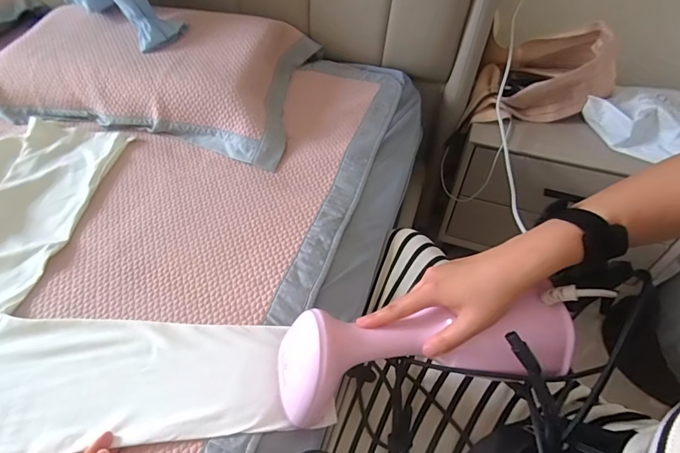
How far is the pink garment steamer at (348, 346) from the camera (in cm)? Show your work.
Opposite edges: (277, 377), (571, 316)
Real size ≈ 29.9 cm
Apparent size = sqrt((571 - 277)^2 + (377 - 316)^2) = 300 px
Focal length ≈ 400 px
Distance = focal length * real size / apparent size = 400 * 29.9 / 300 = 39.9 cm
